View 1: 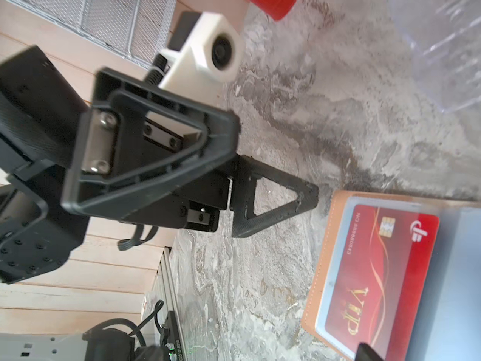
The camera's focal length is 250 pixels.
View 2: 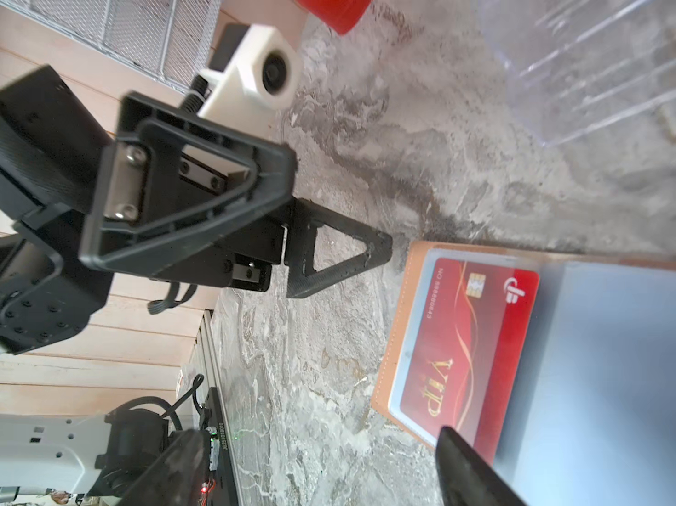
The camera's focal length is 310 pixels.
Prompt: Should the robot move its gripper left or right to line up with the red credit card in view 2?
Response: right

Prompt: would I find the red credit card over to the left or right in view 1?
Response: right

